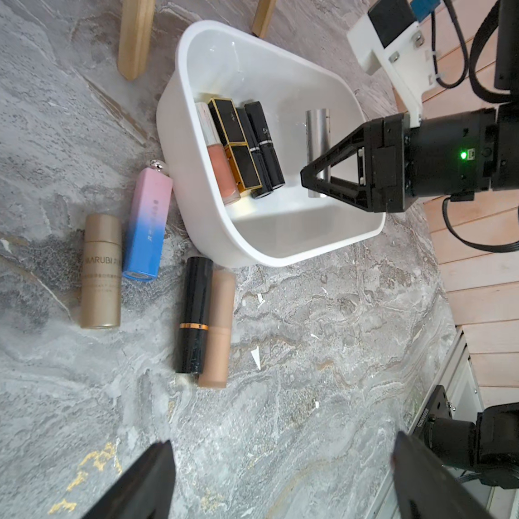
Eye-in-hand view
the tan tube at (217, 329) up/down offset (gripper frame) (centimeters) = down: 4.4
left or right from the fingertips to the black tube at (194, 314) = left
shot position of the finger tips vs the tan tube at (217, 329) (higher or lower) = lower
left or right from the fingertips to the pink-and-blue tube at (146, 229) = left
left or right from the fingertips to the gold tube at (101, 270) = left
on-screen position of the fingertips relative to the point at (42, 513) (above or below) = above
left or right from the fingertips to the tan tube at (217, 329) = left
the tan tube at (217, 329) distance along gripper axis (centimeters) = 12.1
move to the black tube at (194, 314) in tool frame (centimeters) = left: 6.2; down: 3.0; forward: 11.7
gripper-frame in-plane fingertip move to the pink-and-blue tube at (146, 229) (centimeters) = left: 8.8; up: 2.5
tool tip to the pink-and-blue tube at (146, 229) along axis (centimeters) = 12.6
